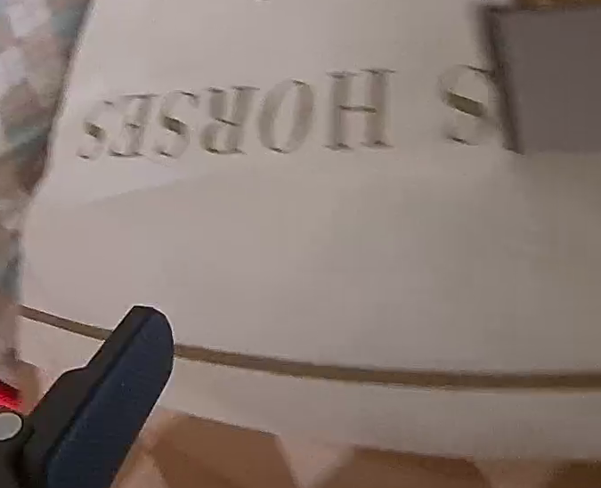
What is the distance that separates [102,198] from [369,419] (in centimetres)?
14.2

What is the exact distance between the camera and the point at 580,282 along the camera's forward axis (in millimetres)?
139

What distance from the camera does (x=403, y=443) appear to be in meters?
0.150

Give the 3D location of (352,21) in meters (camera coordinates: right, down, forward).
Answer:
(0.018, -0.083, 0.193)

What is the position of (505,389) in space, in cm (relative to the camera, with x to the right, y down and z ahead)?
(5.5, 4.2, 14.2)

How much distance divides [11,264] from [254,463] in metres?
0.207

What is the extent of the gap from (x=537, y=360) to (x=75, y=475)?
119mm

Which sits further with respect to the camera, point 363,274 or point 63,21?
point 63,21

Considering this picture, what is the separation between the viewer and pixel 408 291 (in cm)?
16.0

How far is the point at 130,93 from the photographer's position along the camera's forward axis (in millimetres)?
233

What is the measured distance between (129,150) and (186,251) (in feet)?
0.191

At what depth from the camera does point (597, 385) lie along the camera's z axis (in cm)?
13.1

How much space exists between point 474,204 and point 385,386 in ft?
0.199

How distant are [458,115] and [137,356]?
0.122 meters

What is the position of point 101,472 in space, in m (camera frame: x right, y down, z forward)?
(-0.035, 0.040, 0.085)

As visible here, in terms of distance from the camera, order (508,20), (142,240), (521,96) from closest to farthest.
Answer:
(508,20) → (521,96) → (142,240)

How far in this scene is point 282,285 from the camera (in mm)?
178

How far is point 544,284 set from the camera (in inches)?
5.65

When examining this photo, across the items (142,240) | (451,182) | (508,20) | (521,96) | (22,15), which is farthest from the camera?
(22,15)

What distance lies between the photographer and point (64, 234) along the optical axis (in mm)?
229

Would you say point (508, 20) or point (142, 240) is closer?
point (508, 20)

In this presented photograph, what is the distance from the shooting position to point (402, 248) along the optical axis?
0.538ft
